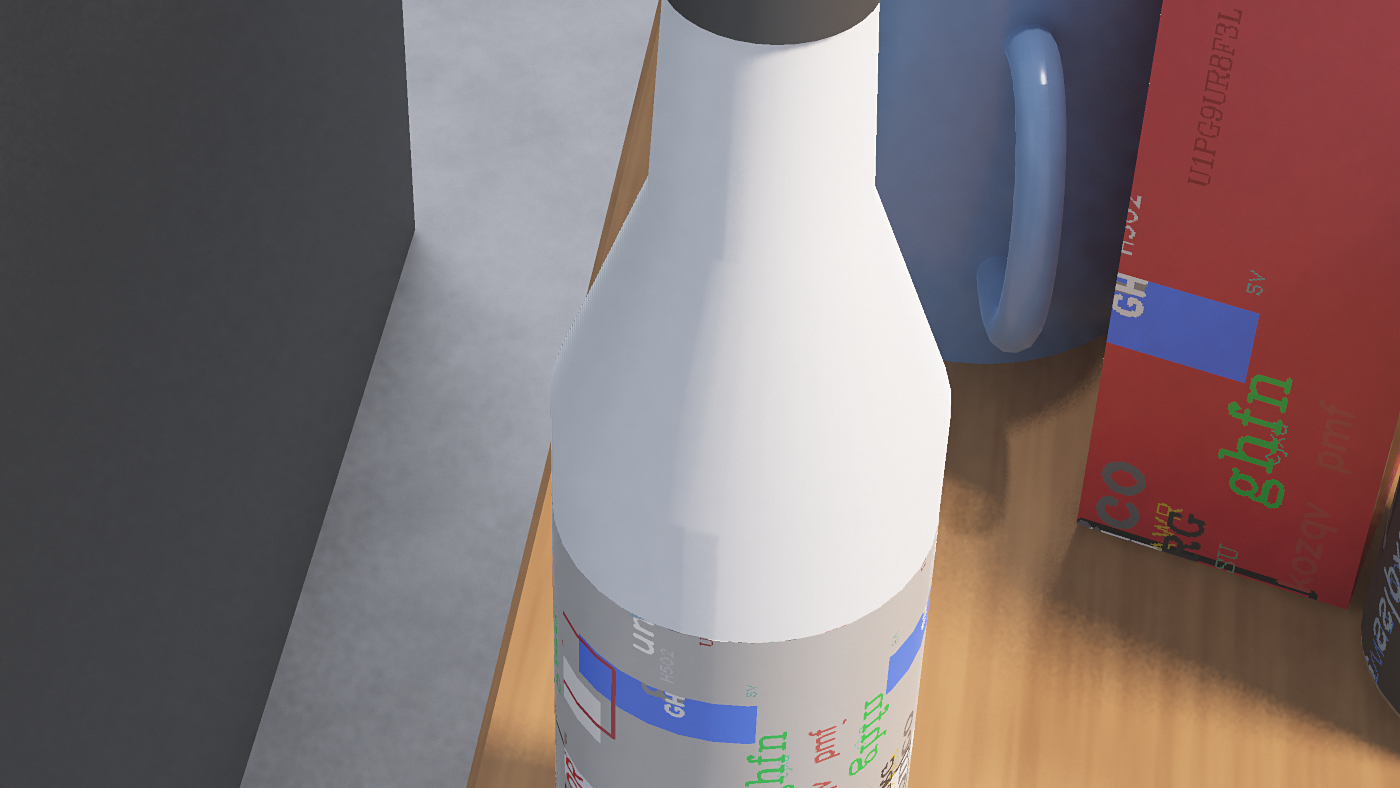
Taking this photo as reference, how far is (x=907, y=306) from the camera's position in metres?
0.422

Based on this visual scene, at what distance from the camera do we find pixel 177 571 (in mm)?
1435

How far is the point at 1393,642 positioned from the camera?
565mm

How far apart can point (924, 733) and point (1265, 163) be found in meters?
0.129

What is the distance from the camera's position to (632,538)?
42.7 centimetres

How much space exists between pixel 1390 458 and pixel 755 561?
20.0cm

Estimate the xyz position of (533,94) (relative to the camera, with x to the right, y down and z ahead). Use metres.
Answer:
(-0.117, -0.211, 2.071)

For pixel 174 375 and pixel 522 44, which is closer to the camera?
pixel 174 375

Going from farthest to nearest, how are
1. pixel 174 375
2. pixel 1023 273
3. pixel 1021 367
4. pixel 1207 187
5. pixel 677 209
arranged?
pixel 174 375 > pixel 1021 367 > pixel 1023 273 > pixel 1207 187 > pixel 677 209

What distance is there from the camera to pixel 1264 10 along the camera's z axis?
0.509 meters

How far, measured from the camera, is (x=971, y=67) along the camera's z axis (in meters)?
0.590

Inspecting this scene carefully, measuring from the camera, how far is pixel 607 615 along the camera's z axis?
0.443 meters

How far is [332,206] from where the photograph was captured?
5.566ft

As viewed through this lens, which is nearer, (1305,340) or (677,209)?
(677,209)

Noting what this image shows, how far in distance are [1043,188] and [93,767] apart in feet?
2.804

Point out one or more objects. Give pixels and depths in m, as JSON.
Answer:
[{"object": "mug", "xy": [968, 158], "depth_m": 0.607}]

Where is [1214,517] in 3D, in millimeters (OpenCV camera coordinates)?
(104, 25, 593)

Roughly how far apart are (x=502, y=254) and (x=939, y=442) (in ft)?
5.015
